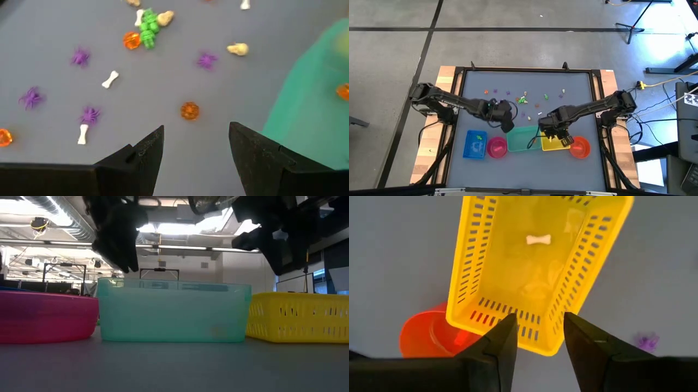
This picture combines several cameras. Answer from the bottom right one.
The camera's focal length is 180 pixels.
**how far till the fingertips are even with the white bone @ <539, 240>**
Roughly 9.5 cm.

